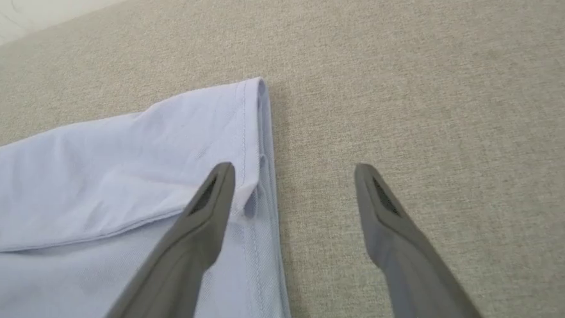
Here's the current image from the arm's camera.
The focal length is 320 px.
I'm checking: the surface at column 266, row 293 further than 8 centimeters from the camera?
a. Yes b. No
a
Estimate how far the surface at column 106, row 174 lies from the surface at column 266, row 293 in the physical scene.
a. 8.1 centimeters b. 15.1 centimeters c. 52.7 centimeters d. 28.2 centimeters
b
Guess how far the surface at column 106, row 174 is from the lens.
a. 52.2 centimeters b. 23.9 centimeters c. 114.0 centimeters d. 11.0 centimeters
b
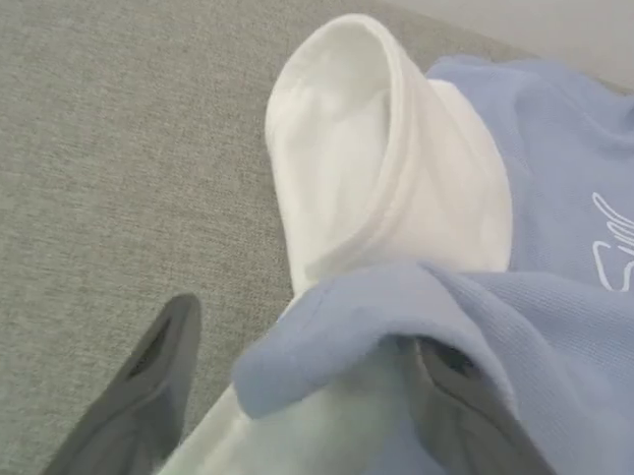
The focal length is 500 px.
I'm checking: the surface at column 564, row 86 further than 40 centimeters from the camera?
a. No b. Yes
a
Estimate how far the surface at column 255, row 171 lies from the surface at column 564, row 86 in the physical scene.
a. 17.4 centimeters b. 60.5 centimeters c. 32.5 centimeters d. 9.3 centimeters
a
Guess how far the surface at column 255, row 171 is from the lens.
a. 91.7 centimeters b. 42.5 centimeters c. 19.7 centimeters d. 9.1 centimeters
c
